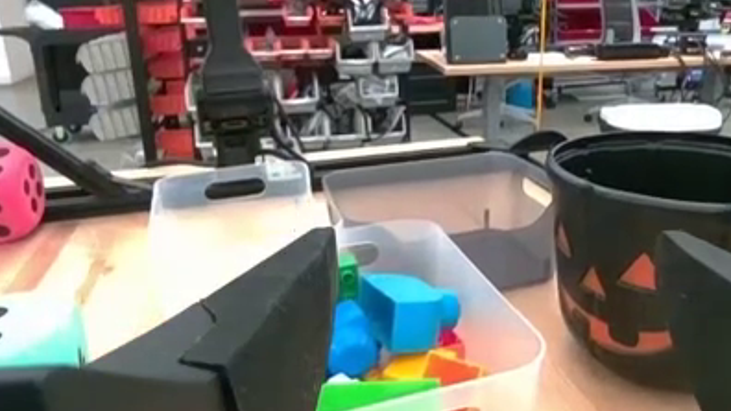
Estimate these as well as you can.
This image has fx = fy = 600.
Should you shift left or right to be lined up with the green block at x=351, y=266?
Left.
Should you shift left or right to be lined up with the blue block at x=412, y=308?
Left.
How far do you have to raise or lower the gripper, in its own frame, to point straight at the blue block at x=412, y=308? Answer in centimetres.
14.5 centimetres down.
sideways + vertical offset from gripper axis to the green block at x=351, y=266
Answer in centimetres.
7.0 centimetres to the left, then 14.1 centimetres down.
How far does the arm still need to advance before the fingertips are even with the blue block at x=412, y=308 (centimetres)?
~19.1 centimetres.
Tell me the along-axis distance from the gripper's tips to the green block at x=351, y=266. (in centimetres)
~23.0 centimetres.
